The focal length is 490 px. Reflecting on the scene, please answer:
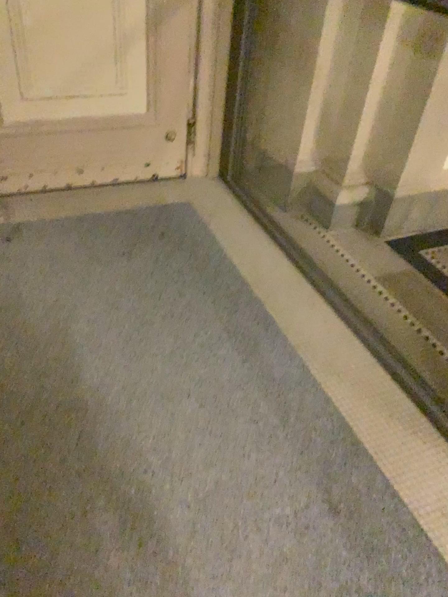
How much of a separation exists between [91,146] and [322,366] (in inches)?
64.9

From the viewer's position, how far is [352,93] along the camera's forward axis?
7.85 feet

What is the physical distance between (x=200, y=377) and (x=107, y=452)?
41 centimetres

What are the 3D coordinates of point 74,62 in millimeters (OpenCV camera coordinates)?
(-694, -1072, 2311)

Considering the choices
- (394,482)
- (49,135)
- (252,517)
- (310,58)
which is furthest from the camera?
(49,135)

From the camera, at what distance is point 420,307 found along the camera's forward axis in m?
1.92

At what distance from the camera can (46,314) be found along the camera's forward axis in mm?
1904

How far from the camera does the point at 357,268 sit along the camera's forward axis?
7.54 feet

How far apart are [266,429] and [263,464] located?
128 mm

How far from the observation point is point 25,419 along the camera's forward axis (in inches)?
60.2

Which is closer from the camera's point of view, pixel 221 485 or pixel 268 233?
pixel 221 485

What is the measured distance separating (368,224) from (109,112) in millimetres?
1464

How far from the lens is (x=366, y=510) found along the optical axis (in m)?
1.39

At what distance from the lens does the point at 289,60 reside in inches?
96.2

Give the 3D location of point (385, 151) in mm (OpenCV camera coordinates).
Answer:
(794, -689, 2424)

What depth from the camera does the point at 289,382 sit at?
174 cm

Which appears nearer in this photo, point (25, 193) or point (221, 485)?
point (221, 485)

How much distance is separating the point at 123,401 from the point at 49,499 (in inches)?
14.7

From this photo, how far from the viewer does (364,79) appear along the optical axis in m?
2.32

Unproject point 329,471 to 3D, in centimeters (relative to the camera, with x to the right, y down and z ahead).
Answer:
(32, 53, 148)

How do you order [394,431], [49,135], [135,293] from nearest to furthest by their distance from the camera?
[394,431] → [135,293] → [49,135]

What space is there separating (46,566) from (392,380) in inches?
52.0

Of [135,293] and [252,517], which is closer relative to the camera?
[252,517]
